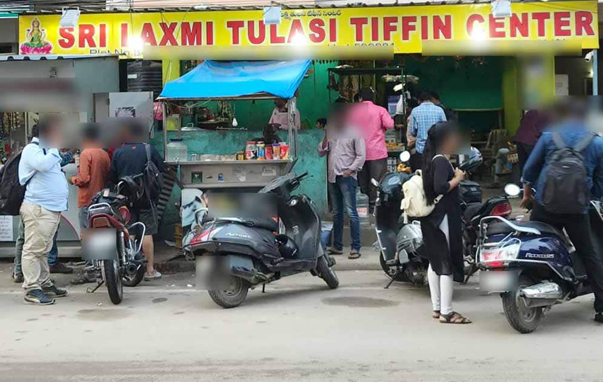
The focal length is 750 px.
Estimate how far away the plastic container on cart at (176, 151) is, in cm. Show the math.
Opposite edges: (176, 138), (176, 161)
Actual span ≈ 31.2 cm
Span in the image = 161 - 138 = 23 px
Distance from the camera = focal length · actual span / span in the image = 750 · 31.2 / 23 = 1017.4 cm
